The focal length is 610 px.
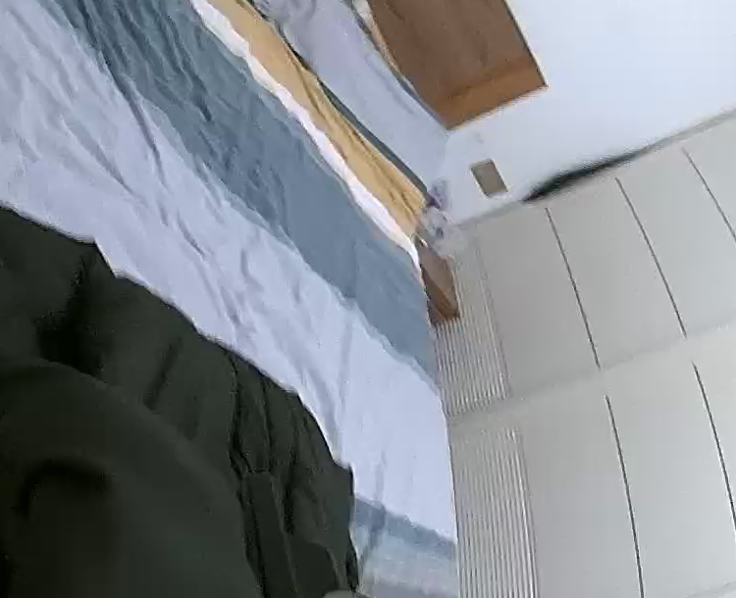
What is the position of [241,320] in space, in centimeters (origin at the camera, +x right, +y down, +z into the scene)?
(-14.3, 2.4, 67.8)

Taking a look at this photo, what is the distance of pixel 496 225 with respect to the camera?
7.091 feet

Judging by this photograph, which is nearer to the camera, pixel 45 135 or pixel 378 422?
pixel 45 135

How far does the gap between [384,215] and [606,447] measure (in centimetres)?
91.7

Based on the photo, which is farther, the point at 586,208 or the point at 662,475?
the point at 586,208

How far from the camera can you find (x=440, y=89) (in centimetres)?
169.6

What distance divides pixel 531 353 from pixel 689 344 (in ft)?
1.689

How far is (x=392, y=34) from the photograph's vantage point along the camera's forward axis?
153.9 cm

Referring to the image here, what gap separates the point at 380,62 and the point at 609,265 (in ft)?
3.317

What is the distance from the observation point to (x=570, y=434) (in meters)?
1.674

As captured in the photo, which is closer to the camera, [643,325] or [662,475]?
[662,475]

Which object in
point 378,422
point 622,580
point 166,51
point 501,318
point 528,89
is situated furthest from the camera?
point 501,318

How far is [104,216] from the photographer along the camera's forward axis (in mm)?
525

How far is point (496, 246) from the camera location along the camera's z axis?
2.114 meters

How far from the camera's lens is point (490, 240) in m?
2.137

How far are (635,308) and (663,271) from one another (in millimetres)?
163

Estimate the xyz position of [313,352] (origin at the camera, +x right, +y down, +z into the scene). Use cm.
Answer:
(-7.3, 7.2, 81.1)

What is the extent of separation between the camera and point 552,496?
1603 mm

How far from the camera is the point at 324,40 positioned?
121.3cm

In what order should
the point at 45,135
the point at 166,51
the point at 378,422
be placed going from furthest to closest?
the point at 378,422 > the point at 166,51 > the point at 45,135

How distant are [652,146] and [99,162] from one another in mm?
1985

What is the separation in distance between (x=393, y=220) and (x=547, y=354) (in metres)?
0.746

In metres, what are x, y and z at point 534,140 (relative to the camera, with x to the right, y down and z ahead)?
(0.575, -0.520, 1.929)
